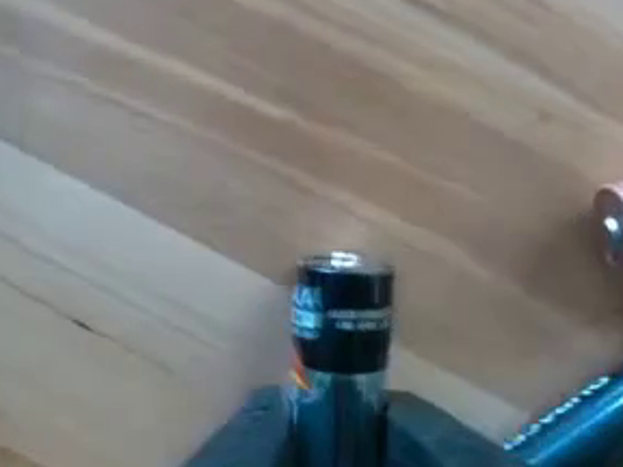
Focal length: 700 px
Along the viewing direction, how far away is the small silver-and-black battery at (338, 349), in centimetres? The depth is 8.8 centimeters.
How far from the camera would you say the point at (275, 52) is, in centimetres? It's 10.0 centimeters away.
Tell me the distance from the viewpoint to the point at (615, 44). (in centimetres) About 10.2 centimeters.
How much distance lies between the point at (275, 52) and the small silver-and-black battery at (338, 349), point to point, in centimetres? Roughly 4.2 centimeters in a straight line.
